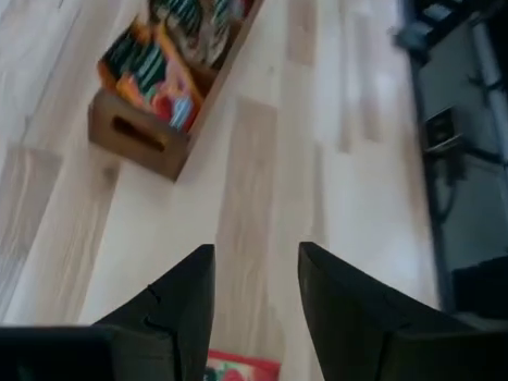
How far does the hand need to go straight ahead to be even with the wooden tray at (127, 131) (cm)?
16.2cm
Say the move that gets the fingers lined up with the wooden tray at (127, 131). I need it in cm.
8.4cm left and 1.4cm up
